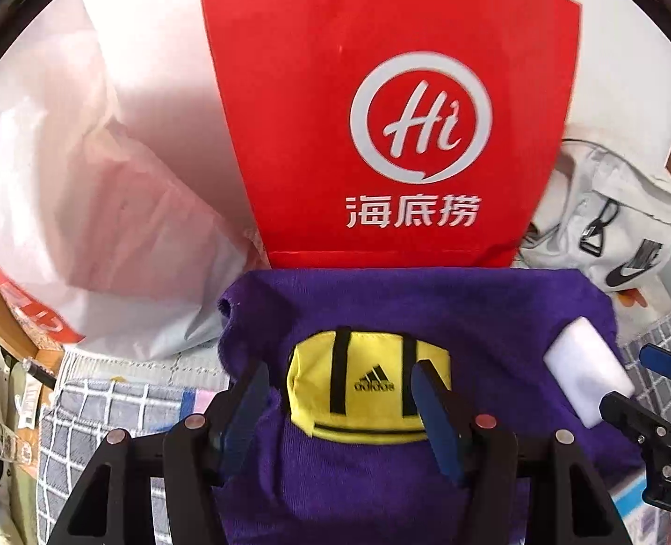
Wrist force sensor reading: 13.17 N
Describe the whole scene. A yellow adidas item with black stripes lies on a purple cloth, with black gripper fingers reaching in from the bottom of the view. Behind it stands a red bag with a white "Hi" logo and Chinese characters, with a whitish plastic bag to the left and a pale item bearing a black Nike swoosh to the right. A white object rests on the right side of the purple cloth, and a grey and white checked fabric shows at the lower left.
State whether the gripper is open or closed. The gripper is open.
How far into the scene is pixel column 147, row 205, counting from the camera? 14.7 centimetres
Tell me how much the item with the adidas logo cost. Can't tell from the photo.
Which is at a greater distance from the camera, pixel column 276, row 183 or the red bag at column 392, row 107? Pixel column 276, row 183
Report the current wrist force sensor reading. 13.17 N
